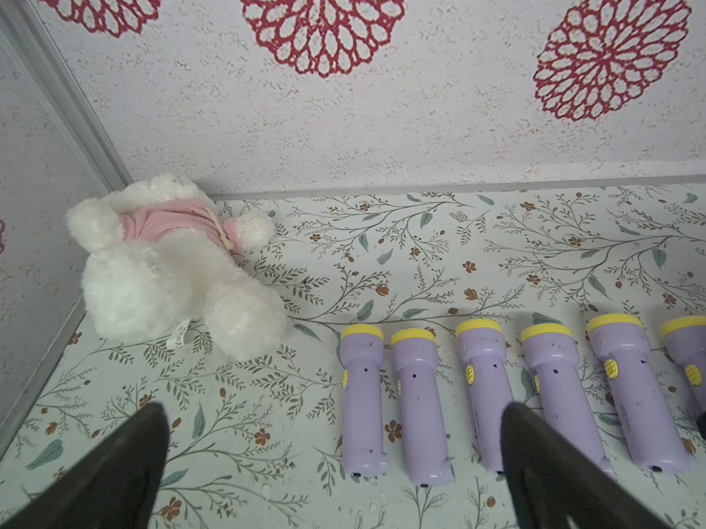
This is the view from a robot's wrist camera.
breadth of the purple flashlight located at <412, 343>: 36 mm
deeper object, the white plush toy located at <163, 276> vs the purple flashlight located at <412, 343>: the purple flashlight
